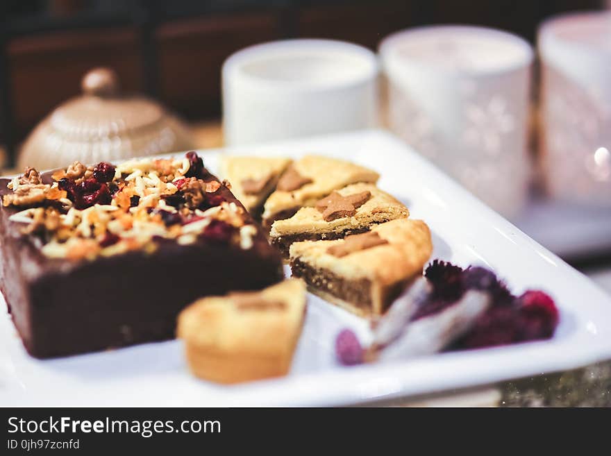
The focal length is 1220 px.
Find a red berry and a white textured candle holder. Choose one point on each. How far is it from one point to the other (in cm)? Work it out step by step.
Red berry: at (537, 315), depth ≈ 47.0 cm
White textured candle holder: at (464, 105), depth ≈ 63.9 cm
Offset across the image ≈ 9.8 cm
Depth offset = 63.9 - 47.0 = 16.9 cm
Straight-line distance = √(offset across the image² + depth offset²) = √(9.8² + 16.9²) = 19.5 cm
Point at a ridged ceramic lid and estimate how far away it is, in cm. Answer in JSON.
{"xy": [103, 128], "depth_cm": 63.3}
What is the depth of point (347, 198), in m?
0.566
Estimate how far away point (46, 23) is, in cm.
77.9
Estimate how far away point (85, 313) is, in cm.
48.6
